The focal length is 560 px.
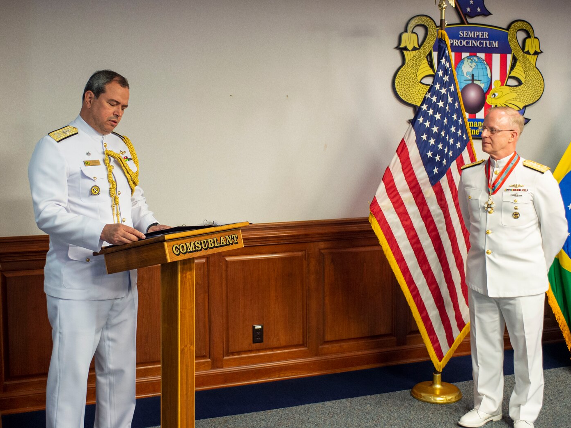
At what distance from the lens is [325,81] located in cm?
349

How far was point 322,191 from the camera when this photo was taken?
11.7 ft

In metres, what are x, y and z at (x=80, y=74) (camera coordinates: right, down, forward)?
(-1.10, -0.75, 3.02)

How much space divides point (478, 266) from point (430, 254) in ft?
1.24

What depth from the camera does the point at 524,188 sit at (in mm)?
2681

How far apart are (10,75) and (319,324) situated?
2276 millimetres

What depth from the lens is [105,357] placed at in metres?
2.30

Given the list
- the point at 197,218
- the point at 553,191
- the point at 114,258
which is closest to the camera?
the point at 114,258

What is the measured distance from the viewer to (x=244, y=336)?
3.45 metres

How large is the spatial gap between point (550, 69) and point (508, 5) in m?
0.54

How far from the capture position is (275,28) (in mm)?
3354

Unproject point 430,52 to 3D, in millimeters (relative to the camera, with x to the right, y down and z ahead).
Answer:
(941, -1044, 3650)

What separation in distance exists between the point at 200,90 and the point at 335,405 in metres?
1.93

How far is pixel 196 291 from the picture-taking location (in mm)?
3317

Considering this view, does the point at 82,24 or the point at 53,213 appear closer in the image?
the point at 53,213

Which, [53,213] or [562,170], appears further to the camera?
[562,170]

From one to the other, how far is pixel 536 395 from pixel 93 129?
2.41 meters

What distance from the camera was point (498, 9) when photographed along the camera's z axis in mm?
3790

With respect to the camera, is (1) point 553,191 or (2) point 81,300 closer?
(2) point 81,300

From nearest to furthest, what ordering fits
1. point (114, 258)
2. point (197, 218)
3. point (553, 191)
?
point (114, 258) → point (553, 191) → point (197, 218)

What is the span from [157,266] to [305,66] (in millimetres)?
1493

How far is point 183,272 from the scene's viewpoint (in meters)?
1.89

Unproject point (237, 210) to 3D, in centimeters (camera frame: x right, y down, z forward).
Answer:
(-29, -2, 339)
